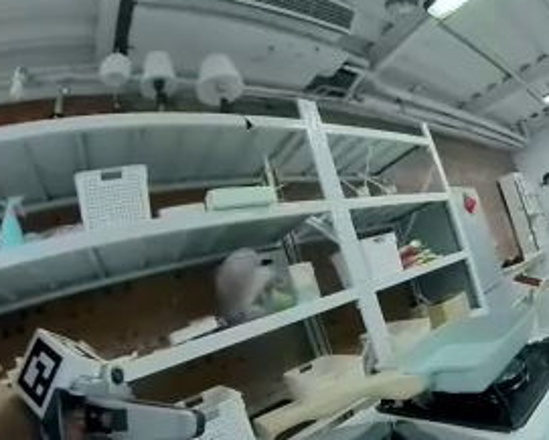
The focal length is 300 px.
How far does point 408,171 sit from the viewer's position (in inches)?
110.62

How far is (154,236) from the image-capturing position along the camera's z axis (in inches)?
43.77

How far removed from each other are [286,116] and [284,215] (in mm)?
1340

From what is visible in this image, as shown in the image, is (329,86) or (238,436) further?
(329,86)

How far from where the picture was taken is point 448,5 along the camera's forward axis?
1.499 m

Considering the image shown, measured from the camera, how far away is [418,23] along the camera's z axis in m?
1.917

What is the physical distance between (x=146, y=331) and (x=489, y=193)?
412.8cm

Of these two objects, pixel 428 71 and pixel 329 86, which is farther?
pixel 428 71

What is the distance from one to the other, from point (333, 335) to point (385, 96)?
6.941 feet

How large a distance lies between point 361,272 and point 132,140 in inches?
43.85

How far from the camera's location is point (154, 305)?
5.206ft

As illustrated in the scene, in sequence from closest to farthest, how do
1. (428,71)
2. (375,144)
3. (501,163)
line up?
(375,144)
(428,71)
(501,163)

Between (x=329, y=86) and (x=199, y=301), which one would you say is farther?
(x=329, y=86)

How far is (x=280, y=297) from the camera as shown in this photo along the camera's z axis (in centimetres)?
119.5

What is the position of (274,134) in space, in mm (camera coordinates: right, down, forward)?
(-11, -409, 1529)

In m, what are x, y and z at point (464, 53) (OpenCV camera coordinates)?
(1.721, -1.754, 2.500)

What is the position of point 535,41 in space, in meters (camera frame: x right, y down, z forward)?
(2.455, -2.029, 2.214)

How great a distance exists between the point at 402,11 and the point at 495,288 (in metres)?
2.024

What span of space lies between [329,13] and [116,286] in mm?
1895

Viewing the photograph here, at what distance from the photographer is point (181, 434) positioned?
0.747 ft

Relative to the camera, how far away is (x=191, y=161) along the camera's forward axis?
1597 millimetres

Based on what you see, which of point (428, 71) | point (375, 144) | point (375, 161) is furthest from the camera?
point (428, 71)

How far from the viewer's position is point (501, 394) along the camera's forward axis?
22.7cm
